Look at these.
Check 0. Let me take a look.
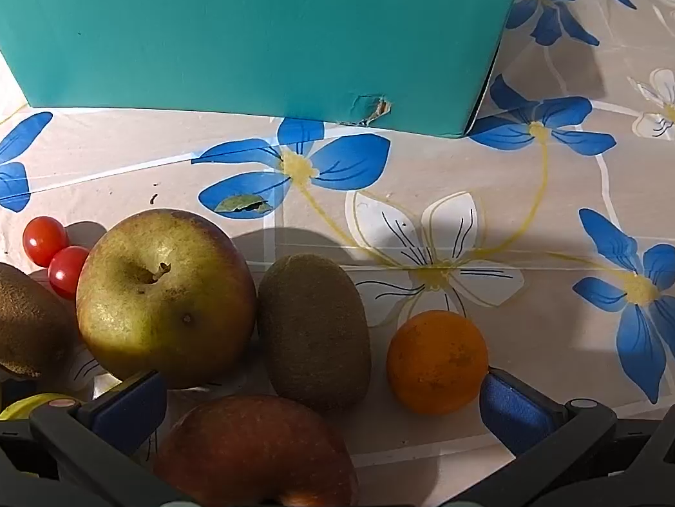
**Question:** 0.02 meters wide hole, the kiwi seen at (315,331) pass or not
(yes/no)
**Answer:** no

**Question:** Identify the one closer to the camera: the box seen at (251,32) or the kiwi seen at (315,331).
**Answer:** In this photo, of the box seen at (251,32) and the kiwi seen at (315,331), the one closer to the camera is the kiwi.

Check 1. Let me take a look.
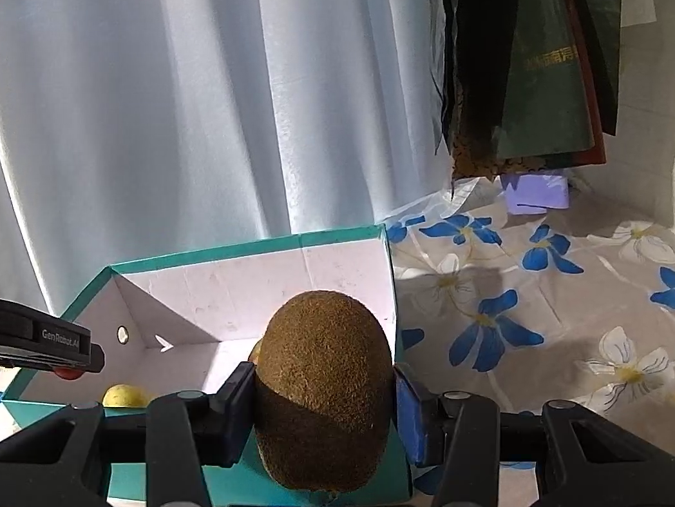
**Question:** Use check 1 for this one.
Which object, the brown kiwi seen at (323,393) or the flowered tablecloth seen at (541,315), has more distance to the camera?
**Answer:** Between the brown kiwi seen at (323,393) and the flowered tablecloth seen at (541,315), the one lying at greater depth is the flowered tablecloth.

